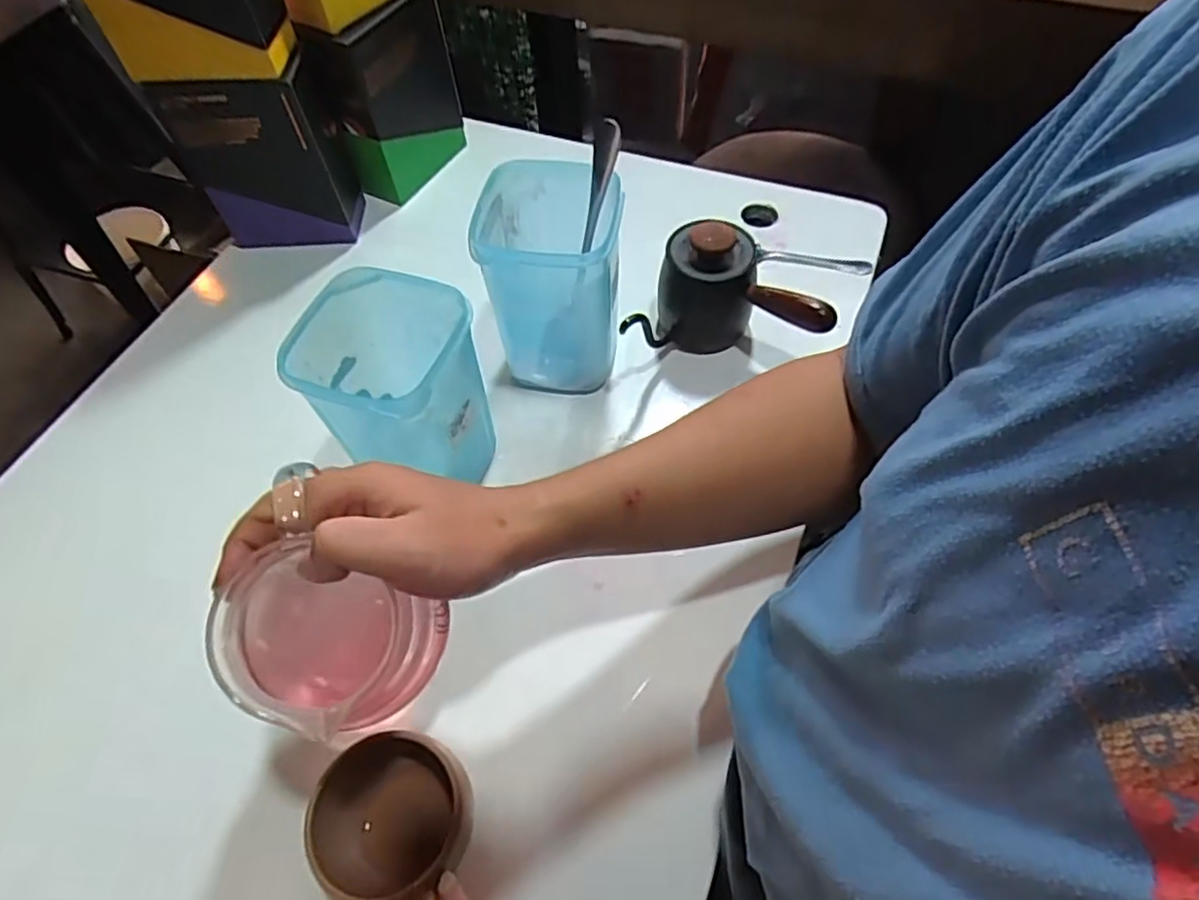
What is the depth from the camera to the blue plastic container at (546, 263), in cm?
51.5
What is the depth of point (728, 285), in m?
0.494
